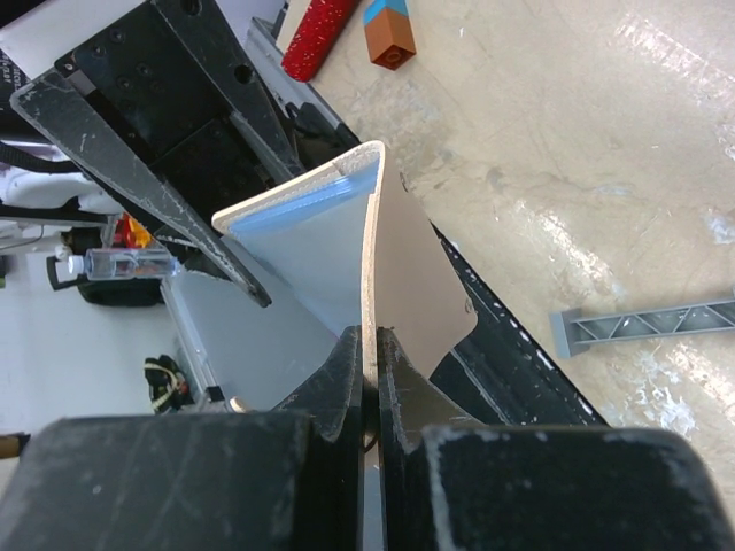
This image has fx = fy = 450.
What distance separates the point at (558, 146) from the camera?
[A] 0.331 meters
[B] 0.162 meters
[A] 0.331 meters
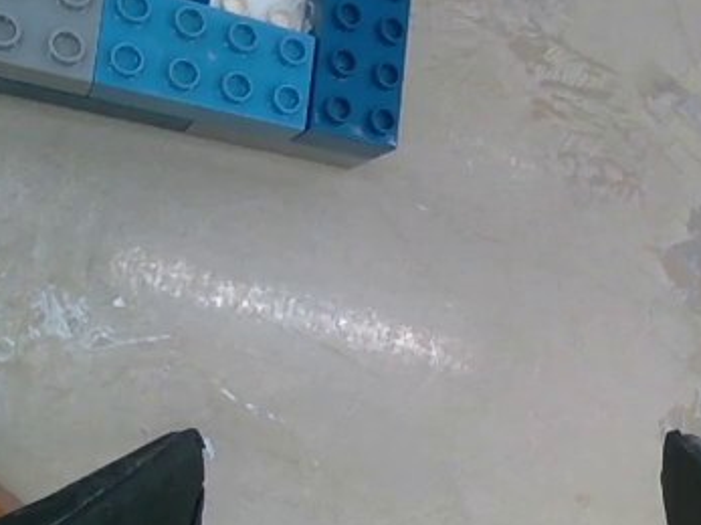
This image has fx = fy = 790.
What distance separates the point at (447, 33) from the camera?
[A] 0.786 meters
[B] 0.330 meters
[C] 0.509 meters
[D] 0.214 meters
[B] 0.330 meters
